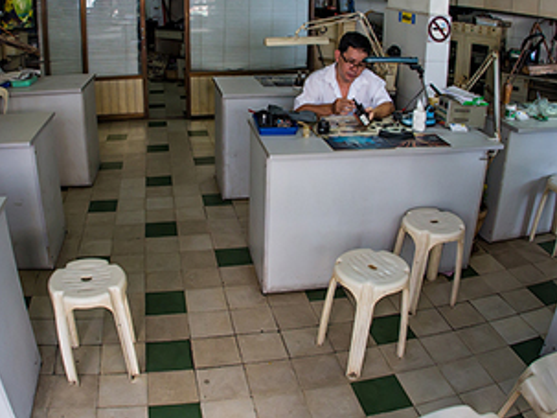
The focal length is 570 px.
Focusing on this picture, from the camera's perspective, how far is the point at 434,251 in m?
3.65

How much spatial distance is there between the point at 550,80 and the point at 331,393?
499 cm

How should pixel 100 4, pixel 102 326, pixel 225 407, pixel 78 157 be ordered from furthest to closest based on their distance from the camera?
pixel 100 4
pixel 78 157
pixel 102 326
pixel 225 407

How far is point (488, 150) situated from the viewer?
350 centimetres

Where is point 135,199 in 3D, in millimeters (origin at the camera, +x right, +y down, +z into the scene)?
(-1203, -91, 4719)

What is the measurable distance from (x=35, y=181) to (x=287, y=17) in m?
4.08

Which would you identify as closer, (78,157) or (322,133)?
(322,133)

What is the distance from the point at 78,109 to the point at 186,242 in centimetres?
152

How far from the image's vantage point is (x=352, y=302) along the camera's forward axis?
350 cm

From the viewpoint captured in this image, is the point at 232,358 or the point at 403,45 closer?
the point at 232,358

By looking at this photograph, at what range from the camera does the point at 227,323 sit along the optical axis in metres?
3.30

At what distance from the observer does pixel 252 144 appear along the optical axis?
12.1ft

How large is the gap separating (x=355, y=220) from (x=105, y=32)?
14.0 feet

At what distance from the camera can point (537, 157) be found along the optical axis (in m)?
4.00

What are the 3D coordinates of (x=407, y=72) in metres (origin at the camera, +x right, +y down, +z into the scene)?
(1.06, -1.14, 4.64)

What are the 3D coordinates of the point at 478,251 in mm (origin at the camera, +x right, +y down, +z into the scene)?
(1392, 275, 4076)

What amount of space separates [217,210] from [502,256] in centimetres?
213

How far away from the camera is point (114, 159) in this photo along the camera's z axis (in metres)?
5.56

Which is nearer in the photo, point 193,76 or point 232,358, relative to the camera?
point 232,358

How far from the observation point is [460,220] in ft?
11.1

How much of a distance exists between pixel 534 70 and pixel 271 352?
9.26ft

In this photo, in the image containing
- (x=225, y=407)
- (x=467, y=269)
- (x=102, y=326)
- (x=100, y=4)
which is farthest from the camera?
(x=100, y=4)

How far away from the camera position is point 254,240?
3.77 meters
